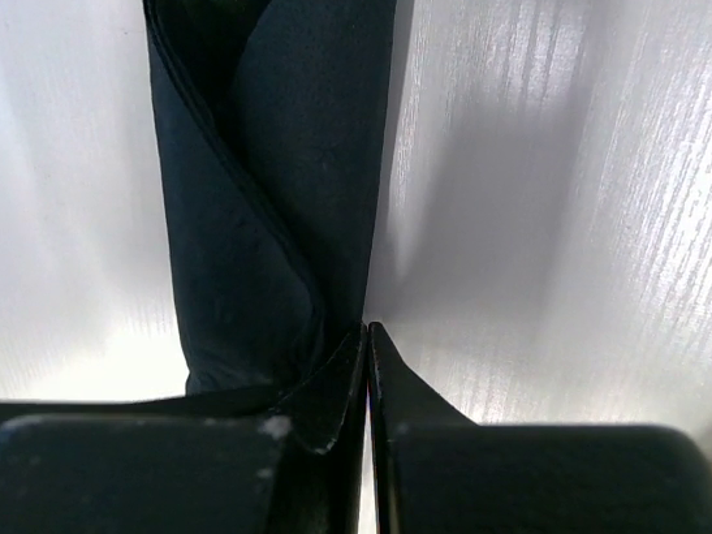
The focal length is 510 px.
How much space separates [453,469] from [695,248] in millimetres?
107

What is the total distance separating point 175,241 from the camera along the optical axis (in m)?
0.149

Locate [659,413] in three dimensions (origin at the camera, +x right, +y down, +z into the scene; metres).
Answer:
(0.080, 0.039, 0.130)

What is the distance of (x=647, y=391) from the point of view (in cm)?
12.9

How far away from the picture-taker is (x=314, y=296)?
0.463 ft

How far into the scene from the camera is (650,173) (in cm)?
10.9

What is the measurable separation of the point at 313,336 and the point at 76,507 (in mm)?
115

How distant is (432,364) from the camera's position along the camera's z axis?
0.153 metres

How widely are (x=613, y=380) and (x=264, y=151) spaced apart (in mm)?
109

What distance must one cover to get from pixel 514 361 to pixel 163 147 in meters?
0.113

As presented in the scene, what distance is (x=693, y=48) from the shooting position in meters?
0.097

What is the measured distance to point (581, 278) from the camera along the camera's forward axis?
0.407 feet

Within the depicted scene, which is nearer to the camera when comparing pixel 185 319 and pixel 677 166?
pixel 677 166

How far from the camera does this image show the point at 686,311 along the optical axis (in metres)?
0.117

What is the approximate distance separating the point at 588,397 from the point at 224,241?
0.109 meters

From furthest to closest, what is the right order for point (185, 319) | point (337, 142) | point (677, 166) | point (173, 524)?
point (185, 319) > point (337, 142) > point (677, 166) > point (173, 524)

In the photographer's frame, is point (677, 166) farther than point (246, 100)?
No

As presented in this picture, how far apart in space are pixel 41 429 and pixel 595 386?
0.133 m

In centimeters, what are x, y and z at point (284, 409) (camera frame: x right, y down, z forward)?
(-1.2, 2.4, 8.7)

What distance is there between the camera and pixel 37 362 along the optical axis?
24.8 cm

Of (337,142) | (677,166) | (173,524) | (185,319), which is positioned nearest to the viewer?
(173,524)

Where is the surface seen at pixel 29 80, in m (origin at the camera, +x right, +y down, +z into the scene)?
(-0.109, -0.063, 0.174)

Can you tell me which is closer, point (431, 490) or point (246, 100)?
point (431, 490)
